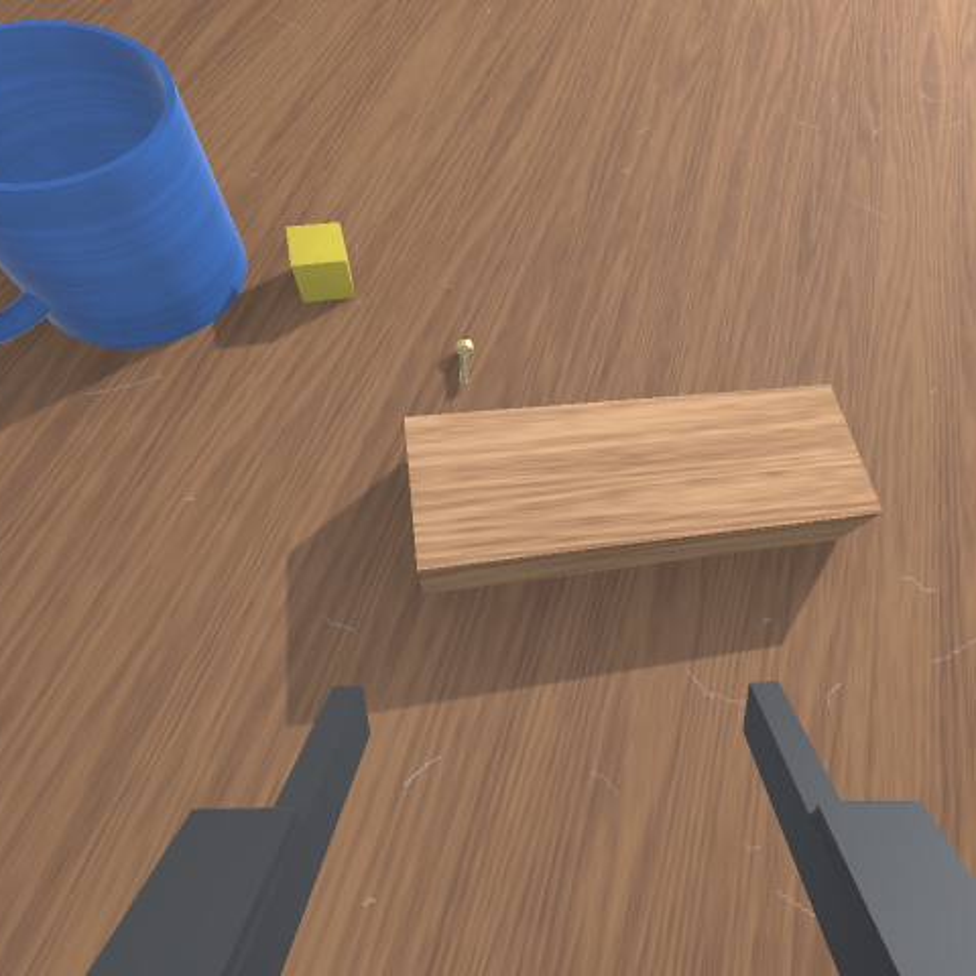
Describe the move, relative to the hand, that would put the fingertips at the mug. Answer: left 16 cm; up 9 cm; forward 12 cm
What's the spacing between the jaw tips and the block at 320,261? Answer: 22 cm
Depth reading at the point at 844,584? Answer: 25 cm
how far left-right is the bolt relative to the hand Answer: left 4 cm
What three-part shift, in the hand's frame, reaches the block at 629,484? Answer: right 3 cm; up 1 cm; forward 11 cm
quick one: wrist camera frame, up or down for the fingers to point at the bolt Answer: up
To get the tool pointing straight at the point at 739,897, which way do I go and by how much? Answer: right 6 cm; down 11 cm
